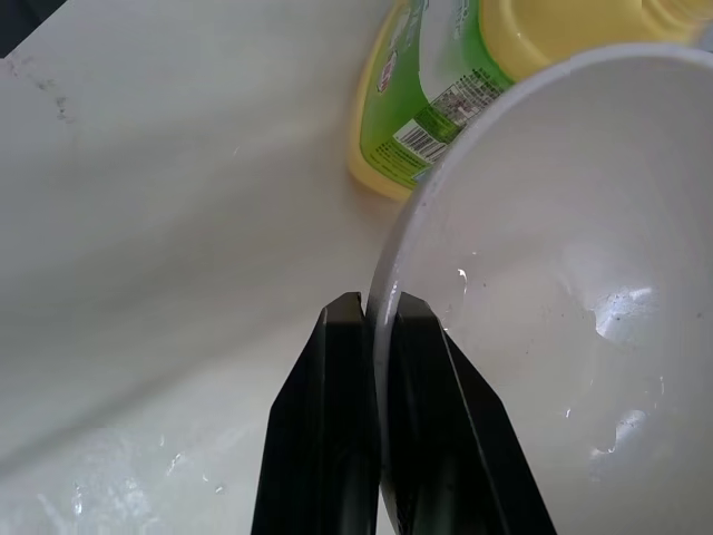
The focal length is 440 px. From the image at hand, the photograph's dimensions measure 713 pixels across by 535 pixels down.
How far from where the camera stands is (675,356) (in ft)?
0.462

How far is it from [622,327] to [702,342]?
0.025 m

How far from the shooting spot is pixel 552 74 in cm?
8.0

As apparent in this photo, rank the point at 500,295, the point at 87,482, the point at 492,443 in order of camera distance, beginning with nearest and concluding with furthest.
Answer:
the point at 492,443
the point at 500,295
the point at 87,482

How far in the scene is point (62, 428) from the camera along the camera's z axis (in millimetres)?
212

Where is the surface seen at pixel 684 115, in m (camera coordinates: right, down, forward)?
(0.081, -0.037, 0.105)

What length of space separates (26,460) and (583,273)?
252mm

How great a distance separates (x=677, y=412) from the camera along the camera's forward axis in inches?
5.50

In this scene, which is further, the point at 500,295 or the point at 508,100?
the point at 500,295

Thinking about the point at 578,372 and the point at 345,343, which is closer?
the point at 345,343

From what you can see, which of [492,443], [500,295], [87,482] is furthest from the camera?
[87,482]

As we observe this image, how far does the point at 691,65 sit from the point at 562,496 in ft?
0.396

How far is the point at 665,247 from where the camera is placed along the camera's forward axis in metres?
0.134

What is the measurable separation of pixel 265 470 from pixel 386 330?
0.029 m

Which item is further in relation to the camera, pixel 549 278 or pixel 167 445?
pixel 167 445

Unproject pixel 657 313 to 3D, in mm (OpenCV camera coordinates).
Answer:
(99, 15, 141)

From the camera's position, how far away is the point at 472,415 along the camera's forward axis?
6.3 cm

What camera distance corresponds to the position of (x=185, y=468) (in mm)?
228

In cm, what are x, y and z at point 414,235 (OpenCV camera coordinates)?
(1.1, -0.6, 7.9)

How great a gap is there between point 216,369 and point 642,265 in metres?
0.201

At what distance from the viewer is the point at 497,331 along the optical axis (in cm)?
13.3

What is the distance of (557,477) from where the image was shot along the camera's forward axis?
13.5cm

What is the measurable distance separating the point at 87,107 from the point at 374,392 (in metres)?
0.231
